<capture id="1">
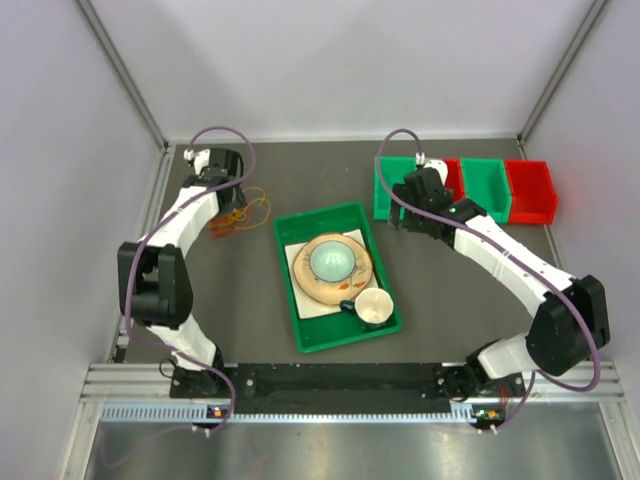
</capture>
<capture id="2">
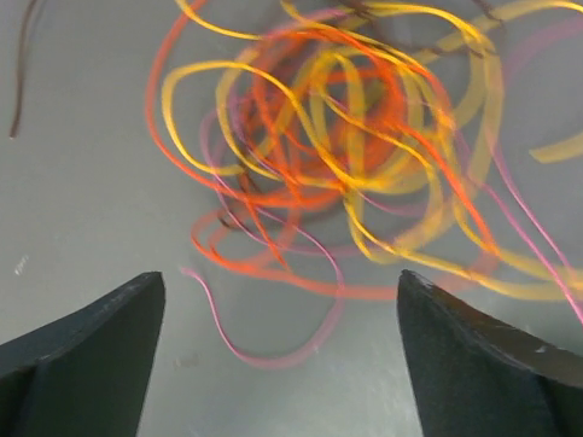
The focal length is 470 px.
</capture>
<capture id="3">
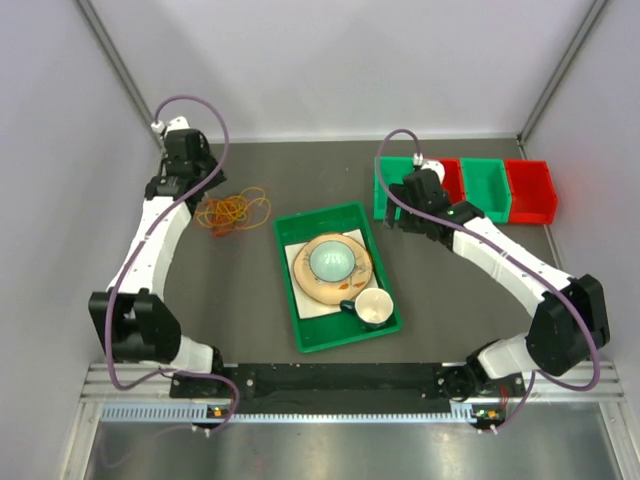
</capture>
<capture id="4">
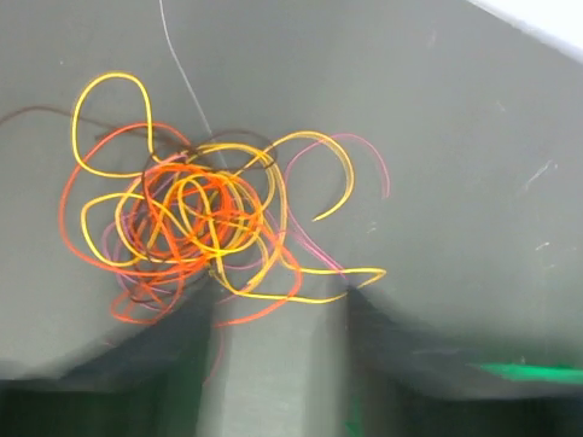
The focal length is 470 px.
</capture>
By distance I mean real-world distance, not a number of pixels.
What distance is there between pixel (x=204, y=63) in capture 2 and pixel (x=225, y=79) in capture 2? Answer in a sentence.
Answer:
A straight line from pixel (x=204, y=63) in capture 2 to pixel (x=225, y=79) in capture 2 would be 1.3 centimeters long.
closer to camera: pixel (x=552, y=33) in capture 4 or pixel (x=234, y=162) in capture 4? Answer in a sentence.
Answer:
Looking at pixel (x=552, y=33) in capture 4 and pixel (x=234, y=162) in capture 4, the camera sits closer to pixel (x=234, y=162) in capture 4.
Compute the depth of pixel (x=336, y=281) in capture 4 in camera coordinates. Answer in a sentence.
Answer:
The z-distance from the camera to pixel (x=336, y=281) in capture 4 is 38.7 centimeters.
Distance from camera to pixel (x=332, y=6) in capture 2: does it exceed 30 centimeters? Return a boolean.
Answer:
false
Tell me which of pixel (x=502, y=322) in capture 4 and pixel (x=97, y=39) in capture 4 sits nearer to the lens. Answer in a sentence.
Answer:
Looking at pixel (x=502, y=322) in capture 4 and pixel (x=97, y=39) in capture 4, what sits nearer the lens is pixel (x=97, y=39) in capture 4.
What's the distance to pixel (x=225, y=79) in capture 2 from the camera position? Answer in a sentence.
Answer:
The camera sees pixel (x=225, y=79) in capture 2 at a depth of 24.0 centimeters.
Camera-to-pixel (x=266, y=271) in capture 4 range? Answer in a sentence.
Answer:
Along the camera's viewing axis, pixel (x=266, y=271) in capture 4 is 37.3 centimeters out.
